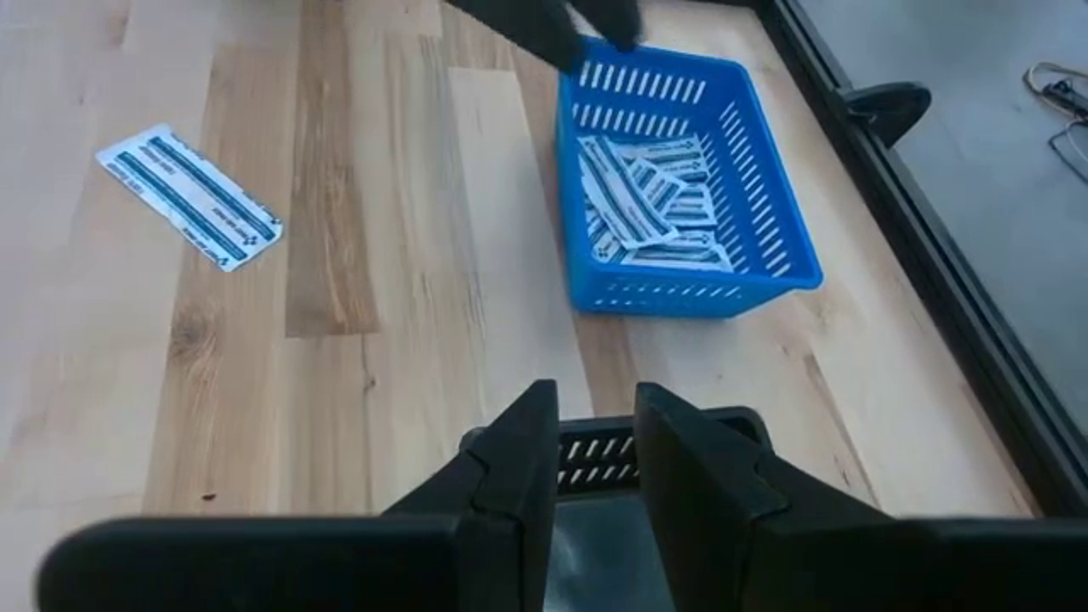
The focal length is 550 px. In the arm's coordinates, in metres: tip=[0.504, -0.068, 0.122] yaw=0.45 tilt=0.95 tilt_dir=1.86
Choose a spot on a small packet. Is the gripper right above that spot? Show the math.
Small packet: at (640, 228)
Where the gripper would land: (499, 528)
Gap right in the image ≈ 0.069 m
Gap up in the image ≈ 0.156 m
Image right, in the arm's axes = (cos(yaw), sin(yaw)) = (cos(0.45), sin(0.45)) = (0.900, 0.435)
Image up, in the arm's axes = (-sin(yaw), cos(yaw)) = (-0.435, 0.900)
Move = gap right × image right + gap up × image up = 0.069 × (0.900, 0.435) + 0.156 × (-0.435, 0.900) = (-0.006, 0.170) m
Target = tip + move = (0.504, -0.068) + (-0.006, 0.170) = (0.498, 0.102) m
Length of the move = √((-0.006)² + 0.170²) = 0.170 m
Lined up (within 0.02 m)? 0.170 ≥ 0.02, so no
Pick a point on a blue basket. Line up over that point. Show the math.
Blue basket: at (651, 92)
Where the gripper would land: (499, 528)
Gap right in the image ≈ 0.072 m
Gap up in the image ≈ 0.237 m
Image right, in the arm's axes = (cos(yaw), sin(yaw)) = (cos(0.45), sin(0.45)) = (0.900, 0.435)
Image up, in the arm's axes = (-sin(yaw), cos(yaw)) = (-0.435, 0.900)
Move = gap right × image right + gap up × image up = 0.072 × (0.900, 0.435) + 0.237 × (-0.435, 0.900) = (-0.038, 0.245) m
Target = tip + move = (0.504, -0.068) + (-0.038, 0.245) = (0.466, 0.177) m
Length of the move = √((-0.038)² + 0.245²) = 0.248 m
Lined up before the move (within 0.02 m)? 0.248 ≥ 0.02, so no
